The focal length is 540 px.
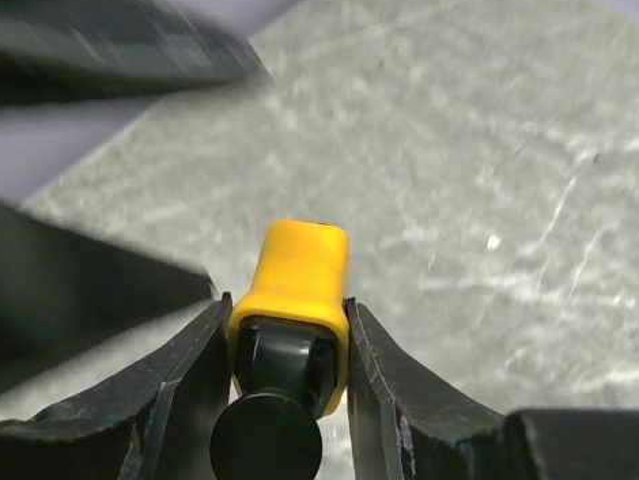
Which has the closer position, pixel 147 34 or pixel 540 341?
pixel 147 34

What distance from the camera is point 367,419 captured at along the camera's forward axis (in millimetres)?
89

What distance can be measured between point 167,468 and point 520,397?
1.111ft

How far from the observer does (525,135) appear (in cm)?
46.5

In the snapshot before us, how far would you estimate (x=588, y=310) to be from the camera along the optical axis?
1.276 feet

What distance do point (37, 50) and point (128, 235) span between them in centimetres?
40.7

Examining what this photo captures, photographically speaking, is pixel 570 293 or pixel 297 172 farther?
pixel 297 172

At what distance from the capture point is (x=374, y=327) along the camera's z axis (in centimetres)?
12.1

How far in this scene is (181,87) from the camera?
3.61 inches

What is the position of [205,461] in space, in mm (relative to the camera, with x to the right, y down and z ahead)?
(-23, 44, 105)

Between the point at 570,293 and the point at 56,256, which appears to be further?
the point at 570,293

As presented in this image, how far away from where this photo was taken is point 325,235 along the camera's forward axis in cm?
13.8

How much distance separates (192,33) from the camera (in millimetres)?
99

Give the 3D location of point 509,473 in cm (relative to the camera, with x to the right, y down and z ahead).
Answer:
(1.3, 1.6, 3.6)

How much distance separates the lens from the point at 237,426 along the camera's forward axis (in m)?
0.101

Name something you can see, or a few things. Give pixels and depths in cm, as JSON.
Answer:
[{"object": "yellow padlock", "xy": [303, 260], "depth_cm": 13.1}, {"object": "black key", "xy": [264, 450], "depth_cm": 10.0}]

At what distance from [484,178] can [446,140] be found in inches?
1.97

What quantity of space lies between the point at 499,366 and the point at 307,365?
302 millimetres
